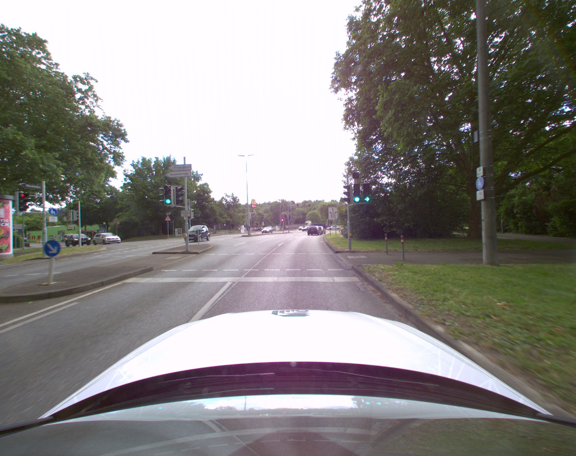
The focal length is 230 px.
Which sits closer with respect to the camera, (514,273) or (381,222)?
(514,273)

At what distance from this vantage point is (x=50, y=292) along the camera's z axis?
502cm

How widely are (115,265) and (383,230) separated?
19387 mm

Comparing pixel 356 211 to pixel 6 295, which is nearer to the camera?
pixel 6 295

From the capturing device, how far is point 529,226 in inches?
848

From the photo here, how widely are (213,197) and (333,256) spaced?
146 feet

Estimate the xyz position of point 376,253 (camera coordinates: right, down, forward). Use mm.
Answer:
(4274, 1198, 11021)

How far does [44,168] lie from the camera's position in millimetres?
16221

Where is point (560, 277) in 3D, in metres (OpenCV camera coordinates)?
(6.17, 1.09, 5.20)

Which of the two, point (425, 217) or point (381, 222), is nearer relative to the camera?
point (425, 217)

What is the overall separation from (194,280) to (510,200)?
1222 inches

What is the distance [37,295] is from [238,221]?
50653 millimetres

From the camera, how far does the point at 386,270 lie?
6521 millimetres

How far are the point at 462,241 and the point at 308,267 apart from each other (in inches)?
467

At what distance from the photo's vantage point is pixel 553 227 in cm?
1888

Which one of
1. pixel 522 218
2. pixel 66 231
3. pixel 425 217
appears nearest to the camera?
pixel 425 217

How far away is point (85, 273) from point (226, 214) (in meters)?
47.1

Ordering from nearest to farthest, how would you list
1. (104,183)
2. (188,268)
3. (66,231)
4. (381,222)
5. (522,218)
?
(188,268)
(381,222)
(522,218)
(104,183)
(66,231)

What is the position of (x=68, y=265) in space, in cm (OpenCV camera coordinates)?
(-930, 156, 966)

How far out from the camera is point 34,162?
1613cm

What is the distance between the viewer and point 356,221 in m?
19.9

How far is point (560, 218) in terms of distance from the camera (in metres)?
18.1

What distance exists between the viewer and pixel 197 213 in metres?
43.1
